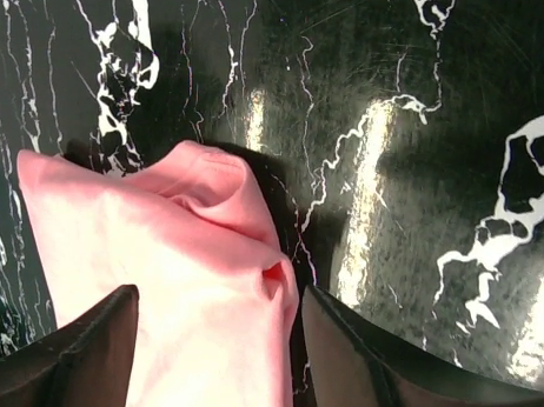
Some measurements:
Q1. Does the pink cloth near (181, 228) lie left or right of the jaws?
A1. left

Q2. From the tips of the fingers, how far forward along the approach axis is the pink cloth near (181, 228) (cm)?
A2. 6.4

